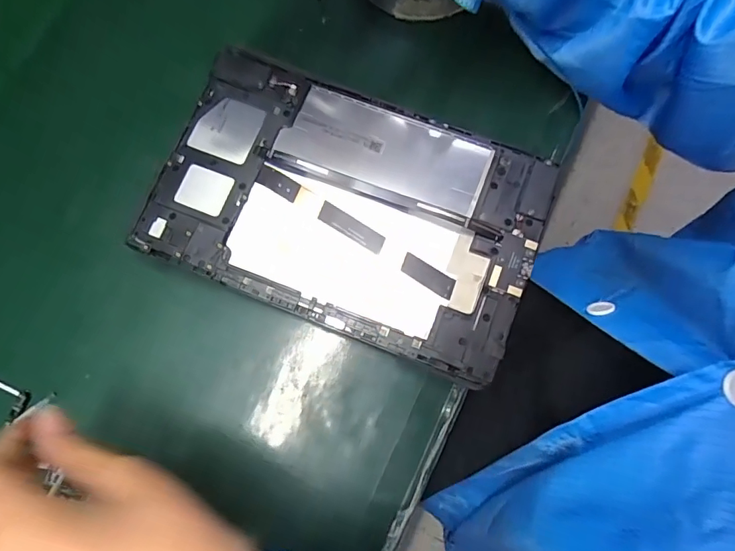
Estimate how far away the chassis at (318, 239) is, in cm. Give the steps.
Endpoints: (179, 139), (527, 280)
Real span ≈ 23.8 cm
Span in the image = sqrt((527 - 179)^2 + (280 - 139)^2) = 375 px
Focal length ≈ 470 px
Distance from the camera = focal length * real span / span in the image = 470 * 23.8 / 375 = 29.8 cm
